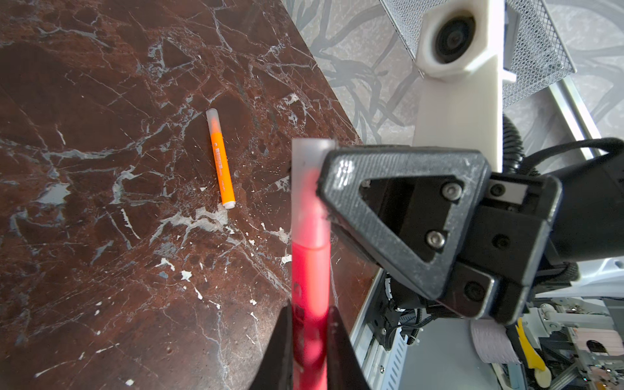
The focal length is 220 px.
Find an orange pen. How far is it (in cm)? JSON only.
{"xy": [228, 201], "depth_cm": 27.4}
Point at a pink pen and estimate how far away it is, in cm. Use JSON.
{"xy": [317, 294], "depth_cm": 7.9}
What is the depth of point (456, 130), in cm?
12.2
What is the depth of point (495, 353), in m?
0.578
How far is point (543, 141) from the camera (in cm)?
46.5
